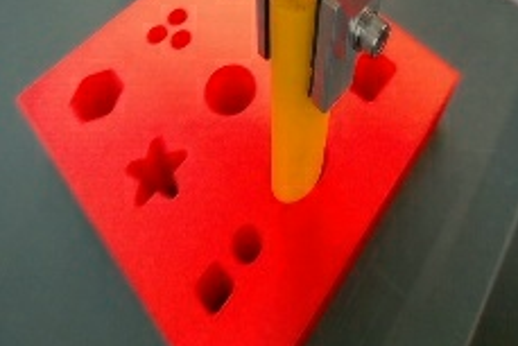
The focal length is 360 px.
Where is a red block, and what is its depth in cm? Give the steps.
Location: (157, 123)
Endpoints: (54, 67), (357, 252)
Apparent size = √((357 − 54)² + (252 − 67)²) = 355 px
True size ≈ 24.0 cm
Depth = focal length × true size / apparent size = 360 × 24.0 / 355 = 24.3 cm
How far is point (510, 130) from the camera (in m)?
0.298
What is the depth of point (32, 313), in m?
0.237
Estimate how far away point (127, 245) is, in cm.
20.5
